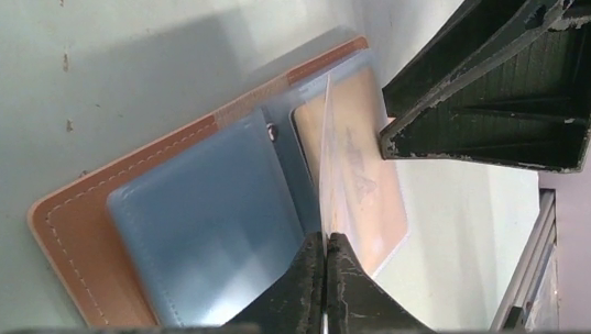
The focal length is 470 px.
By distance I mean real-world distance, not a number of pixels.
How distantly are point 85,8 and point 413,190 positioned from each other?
0.200m

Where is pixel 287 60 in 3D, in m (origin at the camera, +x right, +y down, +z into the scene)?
(-0.002, -0.040, 0.182)

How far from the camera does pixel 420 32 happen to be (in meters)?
0.273

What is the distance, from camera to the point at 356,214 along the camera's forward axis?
19.3 centimetres

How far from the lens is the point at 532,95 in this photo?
17.8 centimetres

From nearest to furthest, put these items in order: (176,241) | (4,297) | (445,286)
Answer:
1. (4,297)
2. (176,241)
3. (445,286)

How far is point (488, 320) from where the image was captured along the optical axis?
399mm

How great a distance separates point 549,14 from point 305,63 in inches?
3.48

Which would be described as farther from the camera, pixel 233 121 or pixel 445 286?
pixel 445 286

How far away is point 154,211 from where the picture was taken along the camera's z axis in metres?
0.127

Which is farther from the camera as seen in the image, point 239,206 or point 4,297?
point 239,206

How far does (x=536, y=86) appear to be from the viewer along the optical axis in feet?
0.575

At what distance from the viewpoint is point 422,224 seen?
28.3 centimetres

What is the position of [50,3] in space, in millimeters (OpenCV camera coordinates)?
(-57, -38, 116)

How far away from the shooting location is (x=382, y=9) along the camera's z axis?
237 millimetres

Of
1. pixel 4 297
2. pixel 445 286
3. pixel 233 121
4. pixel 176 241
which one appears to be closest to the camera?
pixel 4 297

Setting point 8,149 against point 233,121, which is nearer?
point 8,149

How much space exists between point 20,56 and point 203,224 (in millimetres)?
60

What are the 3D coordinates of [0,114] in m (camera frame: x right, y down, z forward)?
(-0.064, -0.011, 0.108)

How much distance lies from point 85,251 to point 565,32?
168mm

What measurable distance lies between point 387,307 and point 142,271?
7.0 centimetres

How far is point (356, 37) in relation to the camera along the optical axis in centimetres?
21.7

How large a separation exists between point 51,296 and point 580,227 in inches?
25.93
